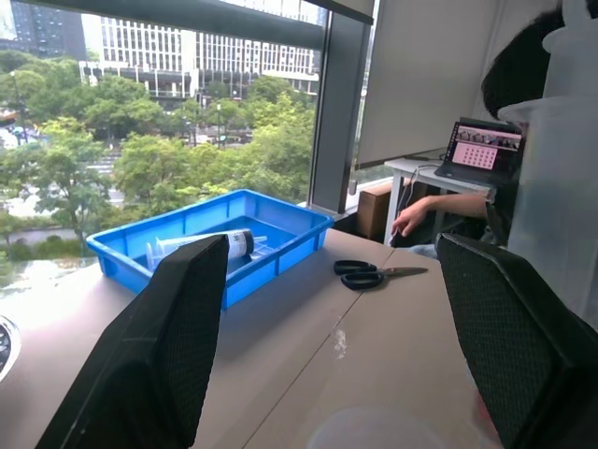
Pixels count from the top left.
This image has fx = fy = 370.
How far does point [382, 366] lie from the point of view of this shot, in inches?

17.0 inches

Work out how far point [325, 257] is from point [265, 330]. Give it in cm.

22.1 centimetres

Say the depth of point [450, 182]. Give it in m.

1.251 metres

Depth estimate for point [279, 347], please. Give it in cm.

44.5 centimetres

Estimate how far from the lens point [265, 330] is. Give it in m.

0.470 metres

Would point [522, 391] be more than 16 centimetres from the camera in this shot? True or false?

false

